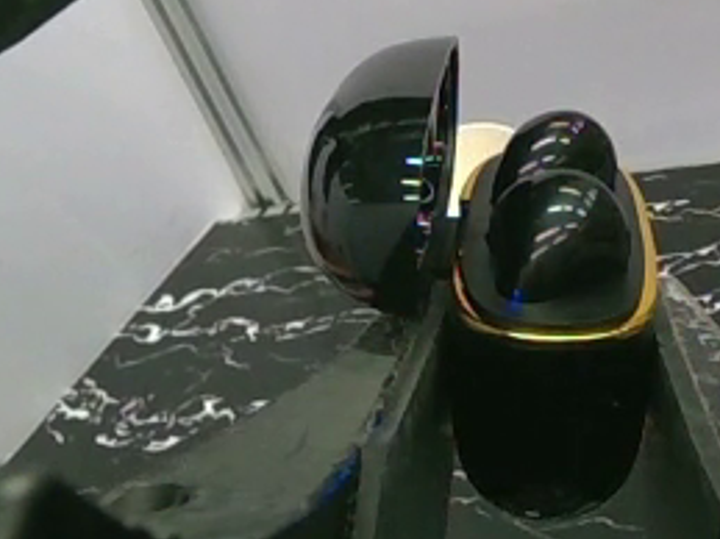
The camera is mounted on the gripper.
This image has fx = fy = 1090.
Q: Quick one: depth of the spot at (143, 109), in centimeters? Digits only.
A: 99.2
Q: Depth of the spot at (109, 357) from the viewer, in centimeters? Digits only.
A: 92.6
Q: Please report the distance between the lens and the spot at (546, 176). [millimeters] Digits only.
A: 117
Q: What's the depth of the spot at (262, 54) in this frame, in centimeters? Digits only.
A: 99.6
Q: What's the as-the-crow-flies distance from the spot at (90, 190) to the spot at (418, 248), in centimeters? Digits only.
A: 85.9
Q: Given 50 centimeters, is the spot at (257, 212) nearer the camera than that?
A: No.
